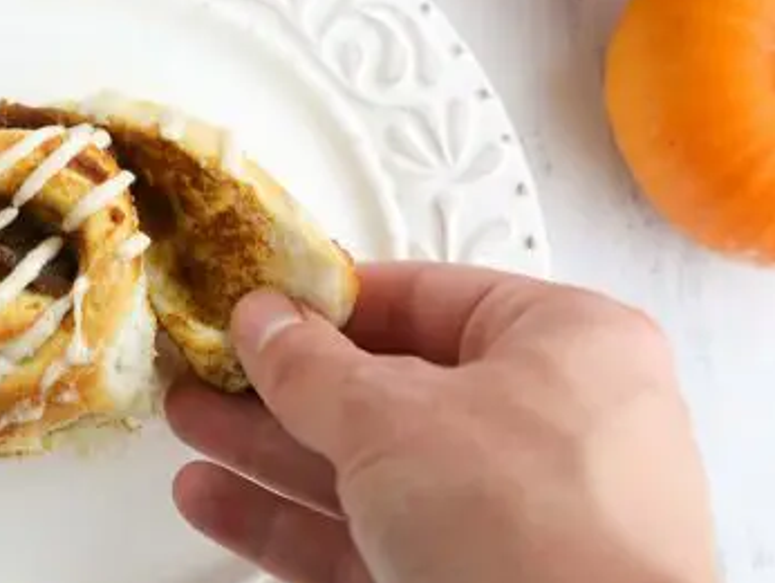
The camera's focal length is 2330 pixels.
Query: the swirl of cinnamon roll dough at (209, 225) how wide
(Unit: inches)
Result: The swirl of cinnamon roll dough at (209, 225): about 1.6 in.
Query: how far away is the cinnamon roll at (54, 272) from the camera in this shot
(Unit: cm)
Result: About 58.6 cm.
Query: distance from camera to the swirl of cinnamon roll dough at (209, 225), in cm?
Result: Close to 58.8 cm.
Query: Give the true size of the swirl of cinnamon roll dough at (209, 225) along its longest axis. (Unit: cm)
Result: Around 8.4 cm, longest side.
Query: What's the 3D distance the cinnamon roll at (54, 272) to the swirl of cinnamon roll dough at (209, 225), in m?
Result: Just about 0.041 m.
